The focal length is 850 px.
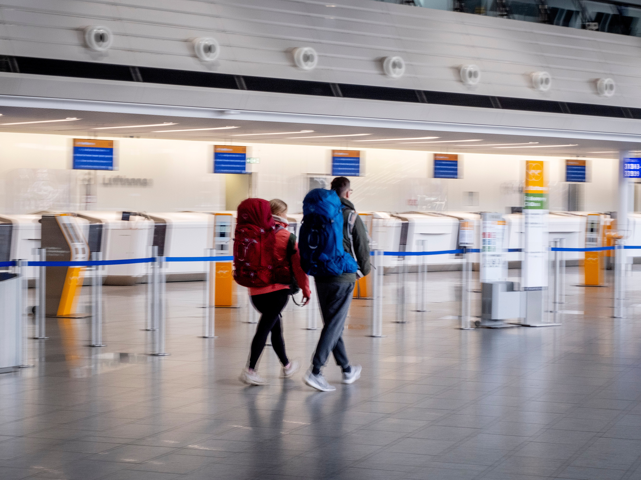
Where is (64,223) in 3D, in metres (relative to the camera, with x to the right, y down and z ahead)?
(-3.46, -0.23, 11.42)

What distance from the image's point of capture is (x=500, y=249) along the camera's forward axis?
37.1ft

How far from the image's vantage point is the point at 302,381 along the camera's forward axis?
24.2ft

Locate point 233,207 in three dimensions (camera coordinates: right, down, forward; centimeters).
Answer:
(-205, -77, 1991)

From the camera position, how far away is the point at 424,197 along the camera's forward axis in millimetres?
22785

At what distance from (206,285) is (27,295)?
337cm

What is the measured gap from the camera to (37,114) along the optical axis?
46.3 feet

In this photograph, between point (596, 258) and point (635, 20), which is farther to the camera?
point (635, 20)

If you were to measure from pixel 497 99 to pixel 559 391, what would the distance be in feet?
43.3

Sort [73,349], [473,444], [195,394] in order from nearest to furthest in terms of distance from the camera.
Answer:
[473,444]
[195,394]
[73,349]

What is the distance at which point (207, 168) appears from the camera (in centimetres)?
1964

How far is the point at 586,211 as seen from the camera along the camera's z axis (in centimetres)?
2641

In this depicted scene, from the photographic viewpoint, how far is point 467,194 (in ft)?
78.2

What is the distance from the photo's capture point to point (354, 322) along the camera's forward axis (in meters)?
11.5

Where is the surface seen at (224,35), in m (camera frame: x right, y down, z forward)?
(-1.84, -3.93, 16.24)

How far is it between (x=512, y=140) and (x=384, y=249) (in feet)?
13.1

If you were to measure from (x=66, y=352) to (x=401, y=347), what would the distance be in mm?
3576

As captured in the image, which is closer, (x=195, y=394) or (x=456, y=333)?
(x=195, y=394)

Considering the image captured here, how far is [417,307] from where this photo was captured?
1327cm

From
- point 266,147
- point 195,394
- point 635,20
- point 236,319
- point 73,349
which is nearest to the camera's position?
point 195,394

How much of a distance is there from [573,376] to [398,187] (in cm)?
1494

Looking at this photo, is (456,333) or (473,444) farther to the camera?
(456,333)

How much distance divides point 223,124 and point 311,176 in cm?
514
